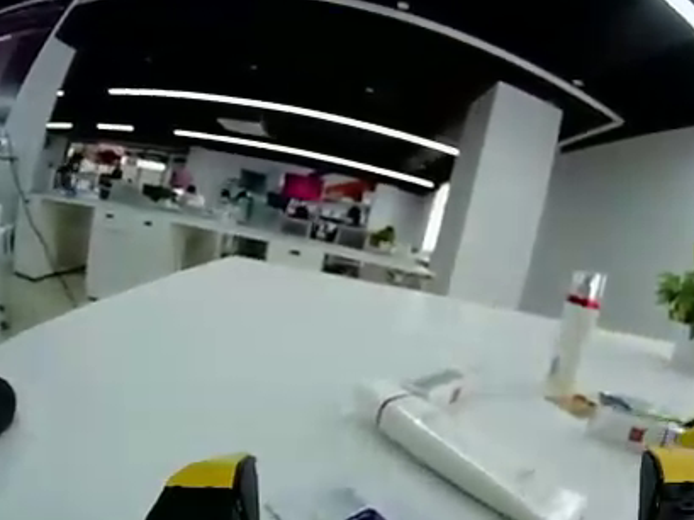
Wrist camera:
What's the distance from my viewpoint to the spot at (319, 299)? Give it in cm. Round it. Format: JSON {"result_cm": 72}
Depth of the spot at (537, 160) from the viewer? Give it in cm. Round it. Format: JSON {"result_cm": 283}
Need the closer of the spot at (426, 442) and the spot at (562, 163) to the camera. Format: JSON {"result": "spot at (426, 442)"}
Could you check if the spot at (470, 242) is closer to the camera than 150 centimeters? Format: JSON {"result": false}
